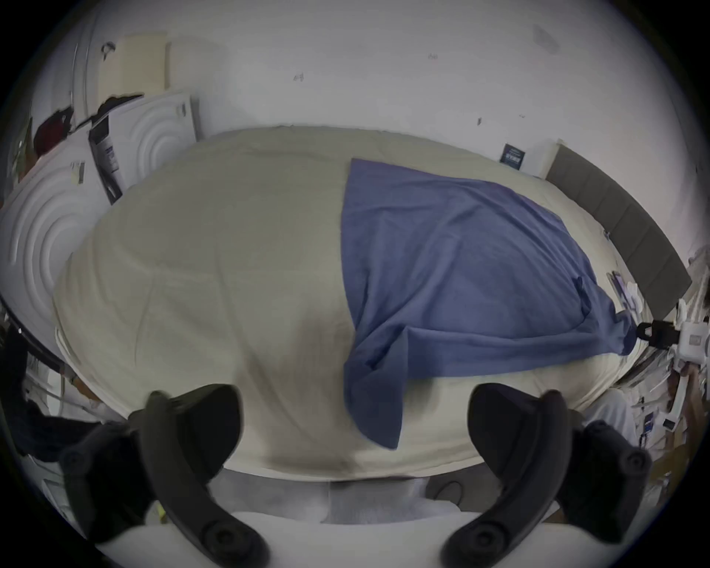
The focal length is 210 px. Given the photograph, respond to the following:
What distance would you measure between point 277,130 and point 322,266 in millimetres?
767

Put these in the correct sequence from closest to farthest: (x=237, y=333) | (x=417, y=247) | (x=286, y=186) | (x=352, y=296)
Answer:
(x=237, y=333) → (x=352, y=296) → (x=417, y=247) → (x=286, y=186)

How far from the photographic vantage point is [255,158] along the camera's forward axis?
40.9cm

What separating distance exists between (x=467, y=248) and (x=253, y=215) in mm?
291

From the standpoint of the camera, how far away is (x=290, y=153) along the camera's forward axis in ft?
1.41

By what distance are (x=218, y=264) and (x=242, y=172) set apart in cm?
27.2

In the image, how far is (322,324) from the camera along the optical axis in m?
0.17

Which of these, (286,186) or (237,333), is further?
(286,186)

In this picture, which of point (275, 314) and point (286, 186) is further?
point (286, 186)

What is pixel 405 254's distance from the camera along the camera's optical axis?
0.23 meters

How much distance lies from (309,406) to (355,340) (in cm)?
6.3

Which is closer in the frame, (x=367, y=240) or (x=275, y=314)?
(x=275, y=314)

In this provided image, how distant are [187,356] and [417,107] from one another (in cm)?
125.3

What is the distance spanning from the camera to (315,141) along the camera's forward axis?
0.51 meters

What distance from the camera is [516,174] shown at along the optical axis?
57.9 cm

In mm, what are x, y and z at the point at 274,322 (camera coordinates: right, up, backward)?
(-69, -32, -170)

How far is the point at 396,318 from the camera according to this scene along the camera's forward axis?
0.577ft

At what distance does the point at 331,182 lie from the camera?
0.33m

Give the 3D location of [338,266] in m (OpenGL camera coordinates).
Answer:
(-0.017, 0.019, -0.214)

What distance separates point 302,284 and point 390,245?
0.356 feet

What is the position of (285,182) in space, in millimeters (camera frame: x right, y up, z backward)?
(-120, 177, -323)

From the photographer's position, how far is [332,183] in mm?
325

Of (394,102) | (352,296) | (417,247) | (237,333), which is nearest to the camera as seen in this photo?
(237,333)
